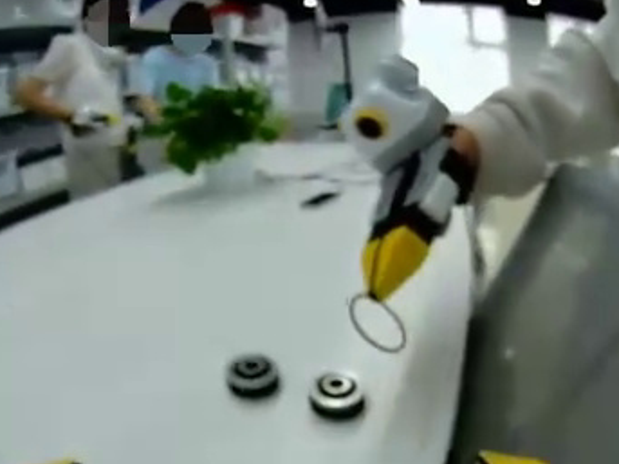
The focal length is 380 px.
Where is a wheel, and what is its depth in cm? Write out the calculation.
Location: (253, 374)
Edge pixels: (226, 376), (278, 376)
Apparent size = 278 - 226 = 52 px
True size ~ 4.2 cm
Distance from the camera = focal length * true size / apparent size = 380 * 4.2 / 52 = 30.7 cm
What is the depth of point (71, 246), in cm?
71.6
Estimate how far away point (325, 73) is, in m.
4.553
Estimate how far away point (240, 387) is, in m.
0.289
